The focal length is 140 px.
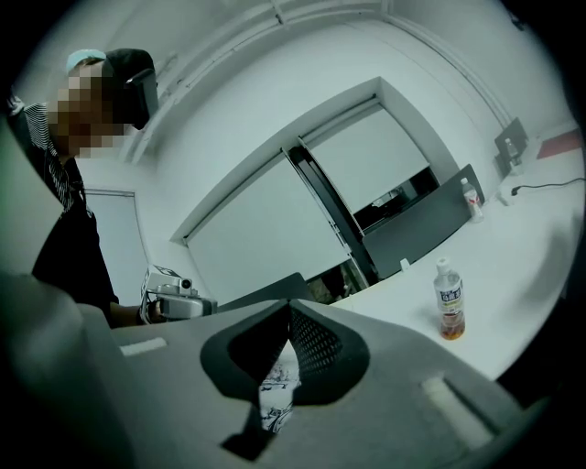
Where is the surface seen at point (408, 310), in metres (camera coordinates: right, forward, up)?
(0.391, 0.340, -0.261)

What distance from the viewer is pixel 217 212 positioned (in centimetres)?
106.6

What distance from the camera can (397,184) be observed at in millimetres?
730

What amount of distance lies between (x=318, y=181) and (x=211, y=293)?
1343 mm

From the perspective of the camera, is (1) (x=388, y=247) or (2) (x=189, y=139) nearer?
(1) (x=388, y=247)

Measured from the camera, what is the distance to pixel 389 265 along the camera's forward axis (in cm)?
56.0

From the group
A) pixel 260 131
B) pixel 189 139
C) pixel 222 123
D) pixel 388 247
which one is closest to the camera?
pixel 388 247

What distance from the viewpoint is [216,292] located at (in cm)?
113.2

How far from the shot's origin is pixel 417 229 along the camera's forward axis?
0.51 m

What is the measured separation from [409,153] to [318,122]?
653 millimetres

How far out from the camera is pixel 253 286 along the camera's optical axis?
1008mm

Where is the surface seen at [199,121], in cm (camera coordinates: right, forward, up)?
(-84.9, 93.7, 102.1)

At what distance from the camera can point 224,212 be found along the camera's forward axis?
1043mm

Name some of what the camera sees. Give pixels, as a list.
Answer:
- bottle (448,297)

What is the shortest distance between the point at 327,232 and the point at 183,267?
4.286ft

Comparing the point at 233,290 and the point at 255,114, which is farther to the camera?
the point at 233,290

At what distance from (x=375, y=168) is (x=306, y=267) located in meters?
0.79

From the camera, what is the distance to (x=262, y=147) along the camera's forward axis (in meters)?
0.79
